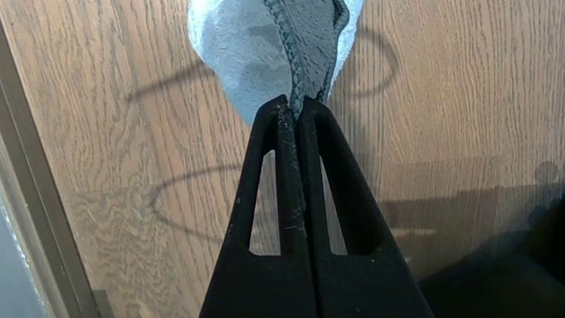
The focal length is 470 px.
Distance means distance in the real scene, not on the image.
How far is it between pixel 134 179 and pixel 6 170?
131 millimetres

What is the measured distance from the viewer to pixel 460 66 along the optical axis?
1.564 ft

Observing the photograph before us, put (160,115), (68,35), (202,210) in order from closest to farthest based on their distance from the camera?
(68,35)
(160,115)
(202,210)

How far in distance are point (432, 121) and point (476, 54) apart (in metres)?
0.080

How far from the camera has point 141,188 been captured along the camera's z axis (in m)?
0.525

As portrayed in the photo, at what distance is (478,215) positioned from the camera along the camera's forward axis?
0.560 metres

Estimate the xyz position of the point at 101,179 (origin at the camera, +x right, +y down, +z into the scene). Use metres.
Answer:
(-0.204, 0.023, 0.517)

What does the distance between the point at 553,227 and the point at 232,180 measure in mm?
379

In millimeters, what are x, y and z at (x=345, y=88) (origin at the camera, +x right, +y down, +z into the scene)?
(63, -72, 483)

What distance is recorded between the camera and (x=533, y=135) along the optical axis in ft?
1.687

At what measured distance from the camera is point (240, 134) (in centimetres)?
50.1

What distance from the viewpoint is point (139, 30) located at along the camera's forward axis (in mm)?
445

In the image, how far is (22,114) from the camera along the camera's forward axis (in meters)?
0.460

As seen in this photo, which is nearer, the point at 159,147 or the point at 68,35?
the point at 68,35

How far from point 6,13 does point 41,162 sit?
15.7 centimetres

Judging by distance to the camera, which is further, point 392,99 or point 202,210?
point 202,210

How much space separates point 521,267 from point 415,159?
15.0 cm

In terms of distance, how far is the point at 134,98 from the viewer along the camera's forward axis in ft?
1.562

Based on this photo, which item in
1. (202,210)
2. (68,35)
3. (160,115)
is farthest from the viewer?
(202,210)

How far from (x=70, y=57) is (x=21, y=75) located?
0.057m

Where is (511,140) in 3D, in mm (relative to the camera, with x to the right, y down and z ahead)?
(244, -21, 517)

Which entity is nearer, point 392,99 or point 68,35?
point 68,35

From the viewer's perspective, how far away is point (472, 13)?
45.3cm
